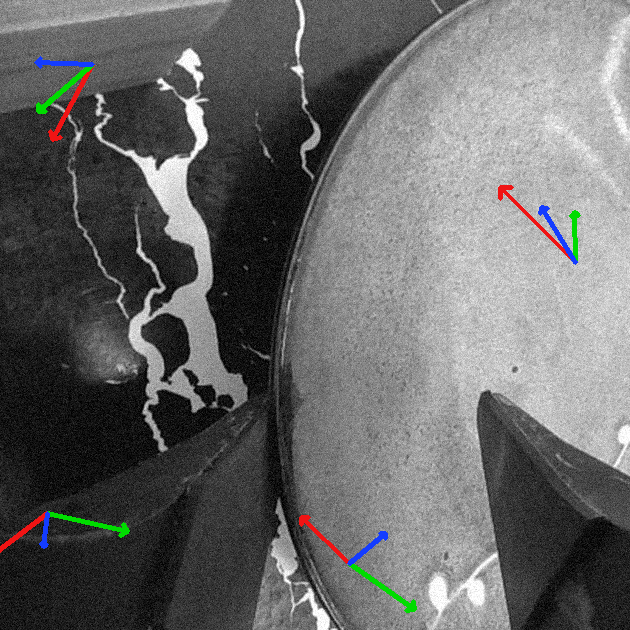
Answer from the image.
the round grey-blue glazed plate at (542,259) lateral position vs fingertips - 2.0 inches right
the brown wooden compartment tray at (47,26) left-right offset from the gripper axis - 1.7 inches left
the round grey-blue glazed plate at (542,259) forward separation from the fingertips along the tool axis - 2.3 inches
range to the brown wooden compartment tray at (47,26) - 3.1 inches
